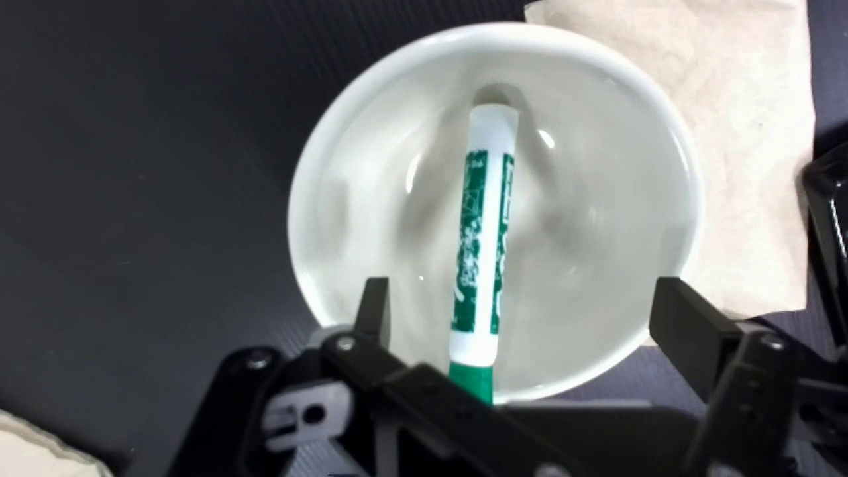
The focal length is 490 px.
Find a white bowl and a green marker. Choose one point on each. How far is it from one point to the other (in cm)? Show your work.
White bowl: at (609, 199), depth ≈ 18.2 cm
Green marker: at (484, 232), depth ≈ 16.3 cm
Gap in the image plane ≈ 5.0 cm
Depth gap = 18.2 - 16.3 = 1.9 cm
Straight-line distance = sqrt(gap in the image plane^2 + depth gap^2) = sqrt(5.0^2 + 1.9^2) = 5.3 cm
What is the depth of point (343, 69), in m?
0.18
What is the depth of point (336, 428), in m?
0.12
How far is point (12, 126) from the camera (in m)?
0.19
